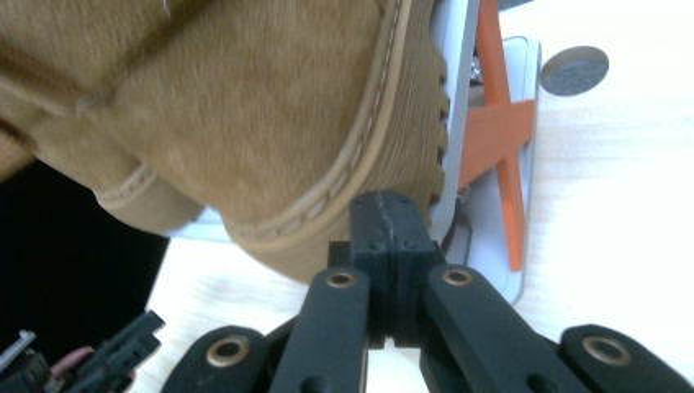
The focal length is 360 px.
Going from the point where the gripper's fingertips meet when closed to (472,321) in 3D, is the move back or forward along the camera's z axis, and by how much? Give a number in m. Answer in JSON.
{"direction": "back", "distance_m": 0.052}

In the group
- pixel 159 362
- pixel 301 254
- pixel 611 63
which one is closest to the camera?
pixel 301 254

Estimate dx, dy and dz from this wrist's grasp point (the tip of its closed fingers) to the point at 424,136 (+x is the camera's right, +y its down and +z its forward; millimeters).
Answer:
(21, -31, 22)

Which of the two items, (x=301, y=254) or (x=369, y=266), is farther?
(x=301, y=254)

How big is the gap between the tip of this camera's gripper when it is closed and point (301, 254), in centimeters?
4.5

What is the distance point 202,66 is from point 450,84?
0.308ft

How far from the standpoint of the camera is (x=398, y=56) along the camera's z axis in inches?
4.72

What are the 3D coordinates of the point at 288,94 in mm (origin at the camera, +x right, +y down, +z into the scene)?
(-18, -34, 115)

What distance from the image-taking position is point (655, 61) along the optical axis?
262mm

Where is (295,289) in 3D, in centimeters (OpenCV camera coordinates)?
(-5.6, 10.2, 39.7)

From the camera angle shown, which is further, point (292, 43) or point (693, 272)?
point (693, 272)

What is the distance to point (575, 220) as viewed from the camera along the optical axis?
0.850ft

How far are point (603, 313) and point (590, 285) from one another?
0.019 meters

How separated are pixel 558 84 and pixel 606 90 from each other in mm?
35

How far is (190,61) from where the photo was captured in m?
0.108

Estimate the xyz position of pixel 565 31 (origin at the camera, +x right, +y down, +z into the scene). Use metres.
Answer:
(0.193, -0.145, 0.309)

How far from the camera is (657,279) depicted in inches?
8.75

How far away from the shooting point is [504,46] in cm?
33.3

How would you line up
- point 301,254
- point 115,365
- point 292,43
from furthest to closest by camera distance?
point 115,365
point 301,254
point 292,43

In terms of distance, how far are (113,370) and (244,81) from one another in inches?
14.07

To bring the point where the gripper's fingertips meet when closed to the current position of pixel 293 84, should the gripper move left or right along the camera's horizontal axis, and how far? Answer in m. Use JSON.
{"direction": "left", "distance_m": 0.026}

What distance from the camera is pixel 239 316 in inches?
17.15

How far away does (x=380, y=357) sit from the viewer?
1.030 ft

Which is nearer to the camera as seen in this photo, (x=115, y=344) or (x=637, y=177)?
(x=637, y=177)

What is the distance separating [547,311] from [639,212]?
0.300 ft

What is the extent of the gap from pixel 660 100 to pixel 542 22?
0.125 meters

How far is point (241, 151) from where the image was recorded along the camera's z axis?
0.124 metres
